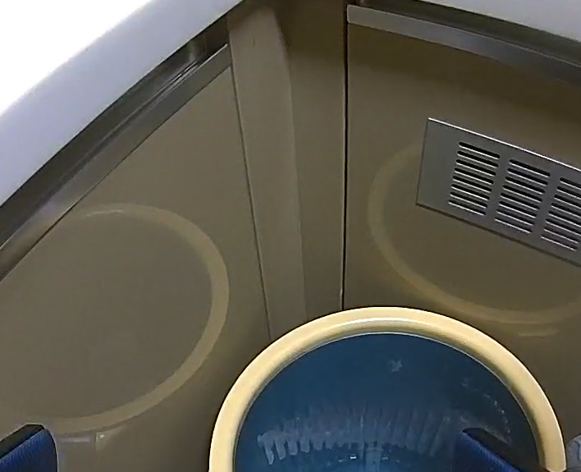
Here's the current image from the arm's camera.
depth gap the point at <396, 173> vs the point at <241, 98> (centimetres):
6.6
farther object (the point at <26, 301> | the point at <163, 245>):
point at <163, 245>
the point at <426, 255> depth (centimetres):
50.6
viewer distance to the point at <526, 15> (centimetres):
30.4
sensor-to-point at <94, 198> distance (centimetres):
29.7
